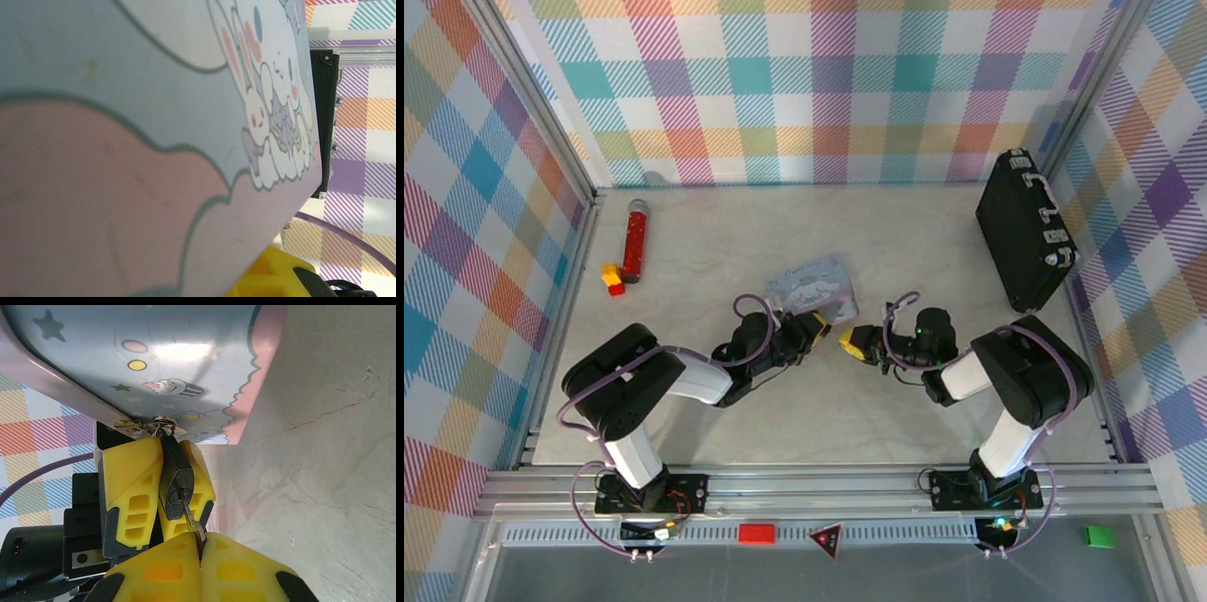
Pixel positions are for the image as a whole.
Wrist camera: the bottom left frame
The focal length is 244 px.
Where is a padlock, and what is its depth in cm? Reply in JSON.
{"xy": [175, 476], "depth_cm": 10.8}
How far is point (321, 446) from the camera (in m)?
0.139
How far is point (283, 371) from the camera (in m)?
0.164
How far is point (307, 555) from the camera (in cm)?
17.1
